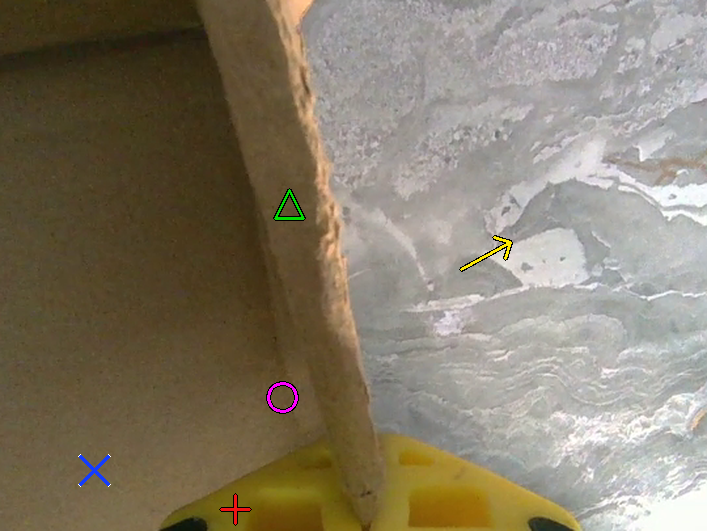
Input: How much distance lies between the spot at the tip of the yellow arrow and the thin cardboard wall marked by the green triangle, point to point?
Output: About 11.5 centimetres
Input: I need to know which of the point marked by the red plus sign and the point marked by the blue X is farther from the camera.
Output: The point marked by the blue X
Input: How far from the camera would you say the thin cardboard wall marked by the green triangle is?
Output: About 5.8 centimetres
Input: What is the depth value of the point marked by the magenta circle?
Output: About 12.8 centimetres
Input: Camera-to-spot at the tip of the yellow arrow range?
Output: About 15.8 centimetres
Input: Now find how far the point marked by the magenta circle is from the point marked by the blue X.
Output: About 5.3 centimetres
